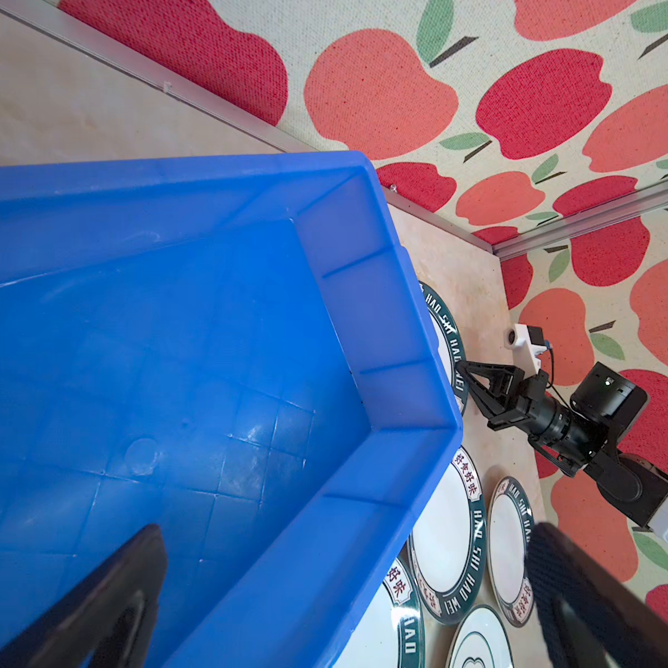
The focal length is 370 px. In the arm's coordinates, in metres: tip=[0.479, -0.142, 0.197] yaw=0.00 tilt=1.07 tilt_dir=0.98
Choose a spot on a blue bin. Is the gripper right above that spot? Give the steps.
Blue bin: at (117, 346)
Where the gripper would land: (121, 506)
Error right in the picture ≈ -0.018 m
Error up in the picture ≈ 0.082 m
Picture right, in the arm's axes = (cos(yaw), sin(yaw)) = (cos(0.00), sin(0.00)) = (1.000, 0.000)
Picture up, in the arm's axes = (-sin(yaw), cos(yaw)) = (0.000, 1.000)
Move = error right × picture right + error up × picture up = -0.018 × (1.000, 0.000) + 0.082 × (0.000, 1.000) = (-0.018, 0.082) m
Goal = tip + move = (0.479, -0.142) + (-0.018, 0.082) = (0.461, -0.060) m
Length of the move = √((-0.018)² + 0.082²) = 0.084 m
Lined up (within 0.02 m)? 0.084 ≥ 0.02, so no
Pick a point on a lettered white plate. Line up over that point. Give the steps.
Lettered white plate: at (387, 636)
Where the gripper would land: (121, 506)
Error right in the picture ≈ 0.247 m
Error up in the picture ≈ -0.117 m
Picture right, in the arm's axes = (cos(yaw), sin(yaw)) = (cos(0.00), sin(0.00)) = (1.000, 0.000)
Picture up, in the arm's axes = (-sin(yaw), cos(yaw)) = (0.000, 1.000)
Move = error right × picture right + error up × picture up = 0.247 × (1.000, 0.000) + (-0.117) × (0.000, 1.000) = (0.247, -0.117) m
Goal = tip + move = (0.479, -0.142) + (0.247, -0.117) = (0.726, -0.259) m
Length of the move = √(0.247² + (-0.117)²) = 0.273 m
Already lined up (within 0.02 m)? 0.273 ≥ 0.02, so no
